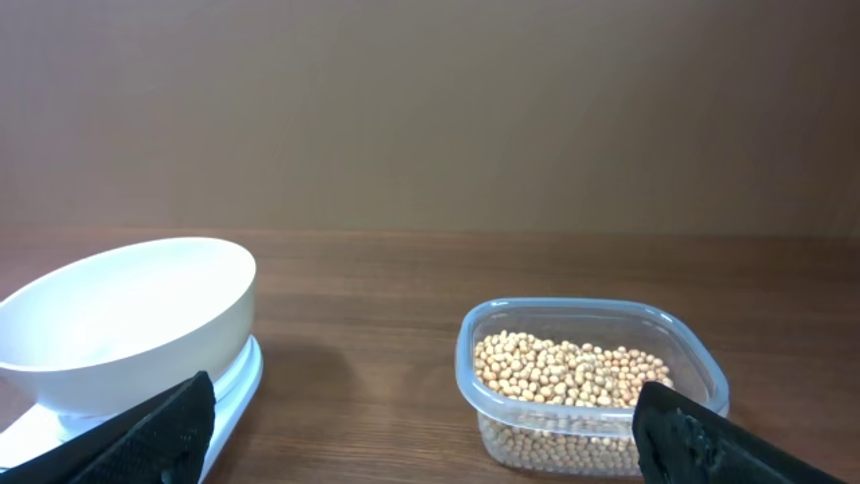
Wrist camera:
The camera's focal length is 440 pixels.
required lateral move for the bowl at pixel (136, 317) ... left
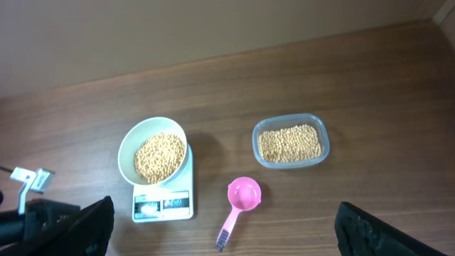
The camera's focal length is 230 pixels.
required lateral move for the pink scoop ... right
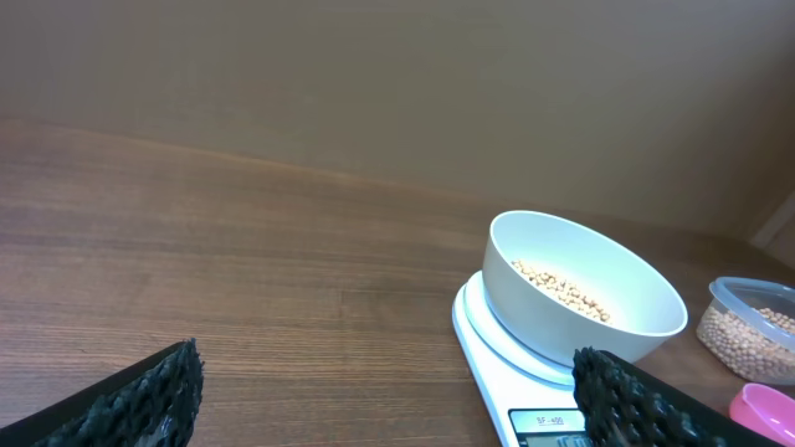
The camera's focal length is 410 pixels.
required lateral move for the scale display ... right
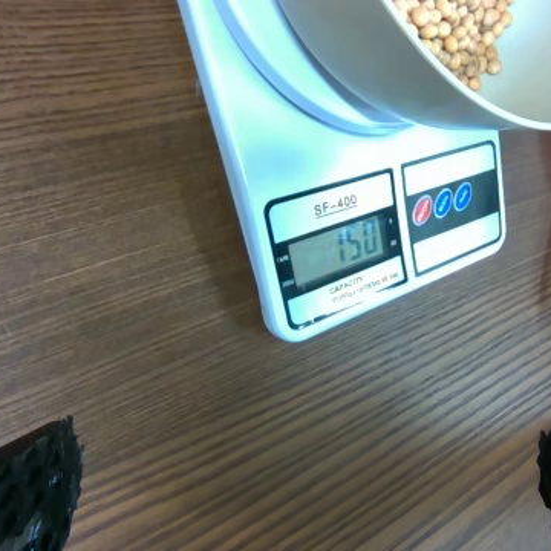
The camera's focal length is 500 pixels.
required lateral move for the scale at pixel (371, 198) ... right
